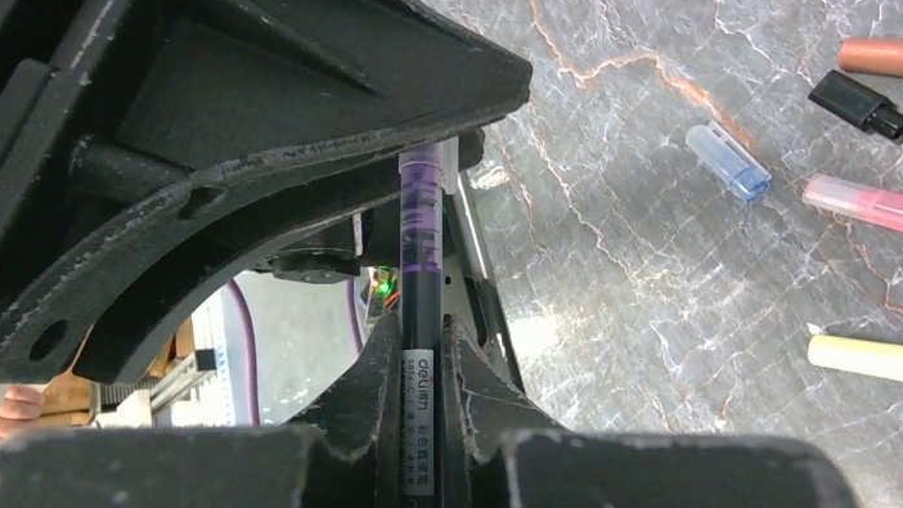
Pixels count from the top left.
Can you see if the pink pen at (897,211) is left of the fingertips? No
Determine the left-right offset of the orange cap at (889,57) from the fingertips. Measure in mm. 168 mm to the right
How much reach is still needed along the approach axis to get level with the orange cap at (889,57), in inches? 4.1 in
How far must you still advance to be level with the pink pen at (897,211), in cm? 5.8 cm
